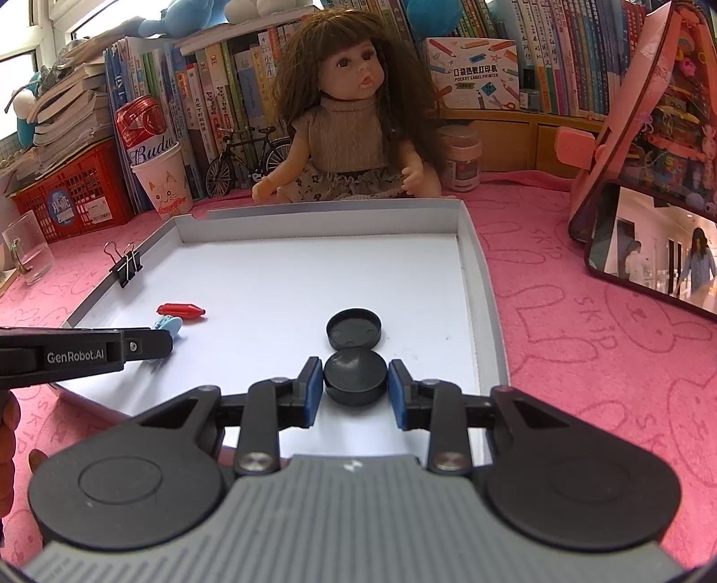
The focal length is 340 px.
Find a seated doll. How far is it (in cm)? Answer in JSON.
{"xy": [357, 97], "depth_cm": 30.1}
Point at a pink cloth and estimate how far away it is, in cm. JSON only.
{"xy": [628, 363], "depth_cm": 15.3}
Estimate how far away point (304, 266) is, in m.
0.274
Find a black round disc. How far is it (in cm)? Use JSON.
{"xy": [354, 373], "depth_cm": 15.3}
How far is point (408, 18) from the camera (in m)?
0.325
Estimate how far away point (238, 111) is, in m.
0.424
